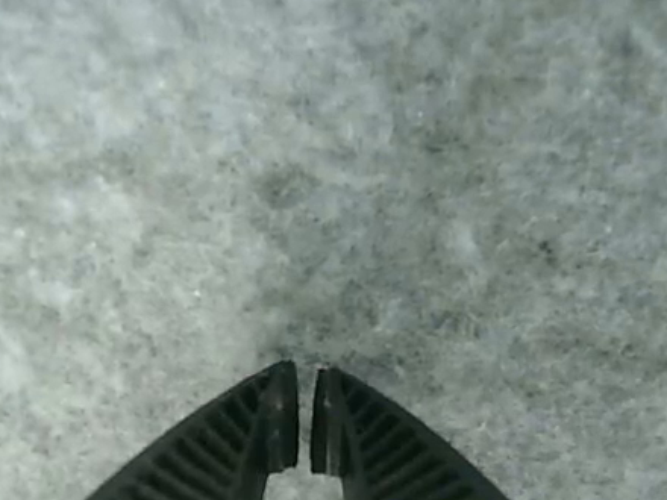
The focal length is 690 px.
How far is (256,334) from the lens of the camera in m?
0.12

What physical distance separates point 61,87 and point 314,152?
43 millimetres

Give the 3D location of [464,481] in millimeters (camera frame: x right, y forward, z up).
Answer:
(18, 95, -32)

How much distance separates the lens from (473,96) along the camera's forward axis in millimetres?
114

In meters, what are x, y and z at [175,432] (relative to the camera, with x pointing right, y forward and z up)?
(-0.024, 0.102, -0.027)

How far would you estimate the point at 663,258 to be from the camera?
120 mm

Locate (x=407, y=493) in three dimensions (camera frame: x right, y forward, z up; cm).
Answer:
(1.0, 9.3, -3.3)

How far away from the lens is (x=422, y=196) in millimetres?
118

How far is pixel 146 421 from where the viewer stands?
0.422 feet

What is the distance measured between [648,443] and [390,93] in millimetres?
80

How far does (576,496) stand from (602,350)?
0.097 ft

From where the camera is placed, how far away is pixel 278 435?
0.11 meters

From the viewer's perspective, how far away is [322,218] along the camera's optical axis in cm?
11.9

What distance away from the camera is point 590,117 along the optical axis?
11.5cm

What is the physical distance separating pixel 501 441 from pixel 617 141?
5.8 cm

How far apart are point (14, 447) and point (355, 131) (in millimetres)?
87

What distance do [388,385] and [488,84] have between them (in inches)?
2.20

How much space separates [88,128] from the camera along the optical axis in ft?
0.38
